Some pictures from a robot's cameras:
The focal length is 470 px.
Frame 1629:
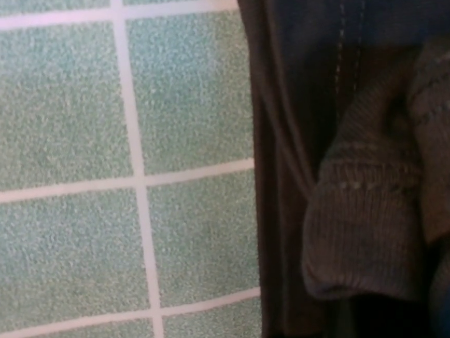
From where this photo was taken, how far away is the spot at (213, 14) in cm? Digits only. 10.6
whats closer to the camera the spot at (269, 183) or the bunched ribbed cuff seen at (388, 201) bunched ribbed cuff seen at (388, 201)
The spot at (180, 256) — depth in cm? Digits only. 12.6
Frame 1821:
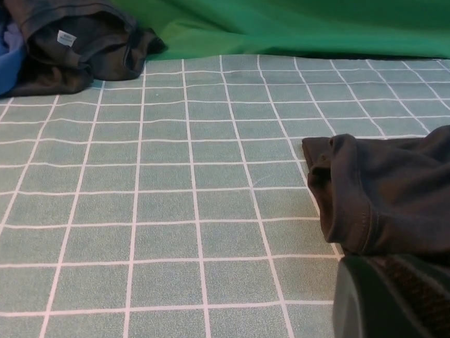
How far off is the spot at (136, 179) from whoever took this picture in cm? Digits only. 39.8
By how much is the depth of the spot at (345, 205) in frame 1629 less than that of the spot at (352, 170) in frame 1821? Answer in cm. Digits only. 24.4
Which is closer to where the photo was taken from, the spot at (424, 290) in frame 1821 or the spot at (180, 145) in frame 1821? spot at (424, 290) in frame 1821
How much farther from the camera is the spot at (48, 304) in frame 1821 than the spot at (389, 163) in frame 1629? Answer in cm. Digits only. 20.5
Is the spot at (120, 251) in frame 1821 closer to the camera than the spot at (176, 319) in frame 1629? nope
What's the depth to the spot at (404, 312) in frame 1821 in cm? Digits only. 8.8
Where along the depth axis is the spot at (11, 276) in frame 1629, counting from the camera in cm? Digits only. 11.8
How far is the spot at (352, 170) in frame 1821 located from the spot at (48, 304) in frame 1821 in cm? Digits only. 21.7
